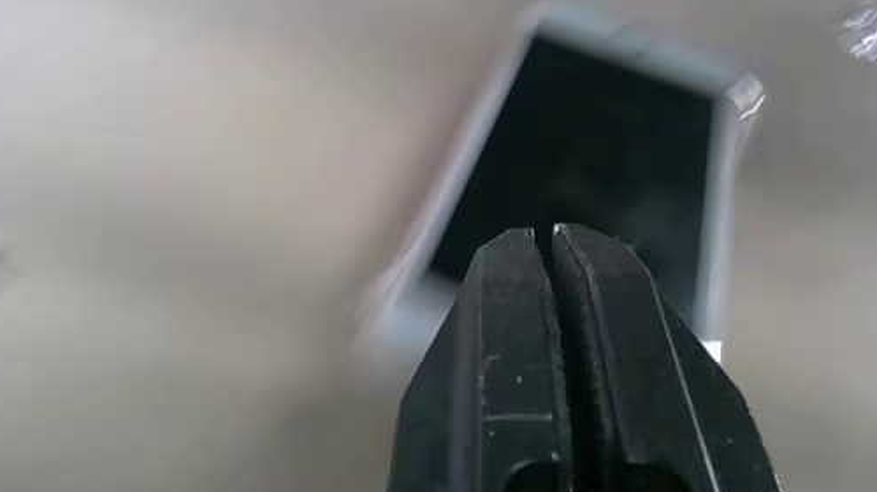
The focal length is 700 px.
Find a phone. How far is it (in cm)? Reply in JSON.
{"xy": [612, 129], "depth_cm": 16.8}
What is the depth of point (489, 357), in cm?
6.4
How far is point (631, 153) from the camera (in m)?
0.16
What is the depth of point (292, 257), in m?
0.13
